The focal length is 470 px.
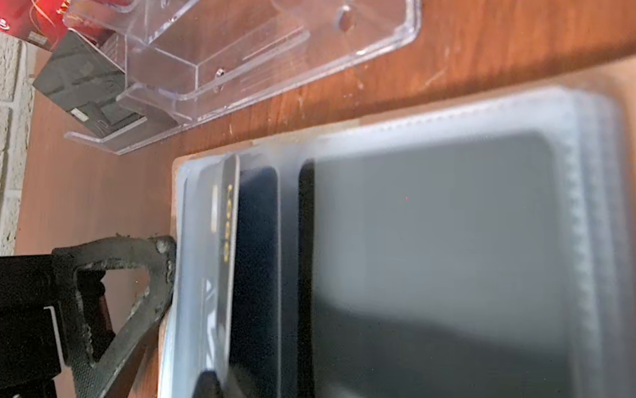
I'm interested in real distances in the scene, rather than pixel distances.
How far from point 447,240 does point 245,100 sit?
8.8 centimetres

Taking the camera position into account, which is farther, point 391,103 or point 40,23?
point 40,23

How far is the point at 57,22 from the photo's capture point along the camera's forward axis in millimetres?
192

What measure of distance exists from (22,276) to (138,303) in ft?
0.198

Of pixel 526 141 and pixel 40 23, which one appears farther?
pixel 40 23

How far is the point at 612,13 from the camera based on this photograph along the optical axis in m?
0.078

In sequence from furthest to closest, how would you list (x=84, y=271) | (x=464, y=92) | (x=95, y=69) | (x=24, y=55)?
(x=24, y=55) > (x=84, y=271) > (x=95, y=69) > (x=464, y=92)

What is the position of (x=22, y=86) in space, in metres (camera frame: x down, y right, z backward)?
(-0.145, -0.412, -0.584)

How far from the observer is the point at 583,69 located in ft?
0.264

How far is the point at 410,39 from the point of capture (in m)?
0.104

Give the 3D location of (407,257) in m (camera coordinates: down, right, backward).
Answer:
(0.009, 0.014, -0.089)

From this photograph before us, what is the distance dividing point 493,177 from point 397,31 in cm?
4.1

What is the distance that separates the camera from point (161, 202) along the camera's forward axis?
0.656 ft

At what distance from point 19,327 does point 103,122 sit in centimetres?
9.3

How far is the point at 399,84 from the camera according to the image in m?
0.106

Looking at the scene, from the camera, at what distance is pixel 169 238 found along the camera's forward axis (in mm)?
168

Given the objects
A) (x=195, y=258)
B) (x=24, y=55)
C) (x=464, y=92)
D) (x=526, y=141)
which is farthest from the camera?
(x=24, y=55)

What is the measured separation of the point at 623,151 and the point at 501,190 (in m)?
0.015

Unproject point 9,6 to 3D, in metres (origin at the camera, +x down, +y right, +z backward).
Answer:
(-0.081, -0.139, -0.183)

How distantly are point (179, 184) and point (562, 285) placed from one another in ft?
0.420

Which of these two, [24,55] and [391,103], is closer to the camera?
[391,103]

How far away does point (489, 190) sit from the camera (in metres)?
0.078

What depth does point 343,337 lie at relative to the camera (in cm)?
10.0
